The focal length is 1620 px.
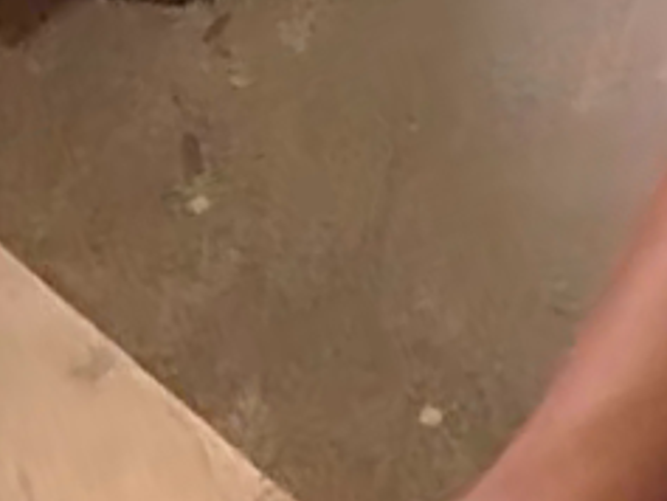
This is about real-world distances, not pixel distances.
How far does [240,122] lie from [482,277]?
1.053 ft

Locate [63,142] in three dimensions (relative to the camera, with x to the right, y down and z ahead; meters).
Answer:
(-0.291, -0.116, 1.750)

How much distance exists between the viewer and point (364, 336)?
5.535 feet

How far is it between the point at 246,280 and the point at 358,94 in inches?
10.89

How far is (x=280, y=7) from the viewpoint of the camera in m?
1.881

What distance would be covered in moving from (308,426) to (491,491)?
125.7cm

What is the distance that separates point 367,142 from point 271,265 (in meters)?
0.197

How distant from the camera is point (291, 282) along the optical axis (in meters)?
1.729

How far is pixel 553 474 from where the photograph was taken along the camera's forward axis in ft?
1.181

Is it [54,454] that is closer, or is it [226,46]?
[54,454]

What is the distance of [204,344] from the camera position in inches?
65.82

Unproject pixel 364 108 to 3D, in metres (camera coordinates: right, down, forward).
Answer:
(0.035, -0.161, 1.852)

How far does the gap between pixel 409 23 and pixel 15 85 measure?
46.5 cm

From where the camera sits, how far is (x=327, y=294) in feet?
5.655

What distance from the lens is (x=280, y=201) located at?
177.9cm

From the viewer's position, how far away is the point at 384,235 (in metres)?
1.775

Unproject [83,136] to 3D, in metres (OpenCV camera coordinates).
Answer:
(-0.271, -0.123, 1.757)

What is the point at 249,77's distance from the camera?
6.030ft

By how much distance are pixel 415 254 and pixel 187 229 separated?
24.9 centimetres
